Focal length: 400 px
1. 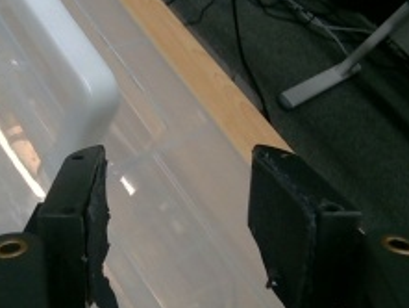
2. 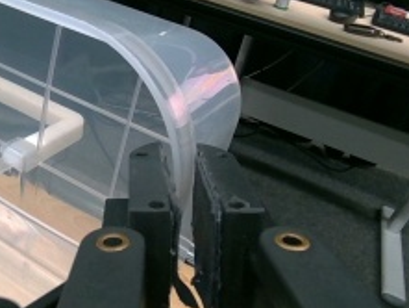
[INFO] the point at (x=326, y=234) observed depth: 156 cm
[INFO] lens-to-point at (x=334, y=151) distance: 200 cm
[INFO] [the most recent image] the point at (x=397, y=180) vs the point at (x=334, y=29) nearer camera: the point at (x=334, y=29)
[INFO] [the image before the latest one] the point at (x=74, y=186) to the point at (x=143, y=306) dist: 27 cm
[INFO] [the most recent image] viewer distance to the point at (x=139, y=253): 7 cm
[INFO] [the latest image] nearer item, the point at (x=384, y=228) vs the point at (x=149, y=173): the point at (x=149, y=173)
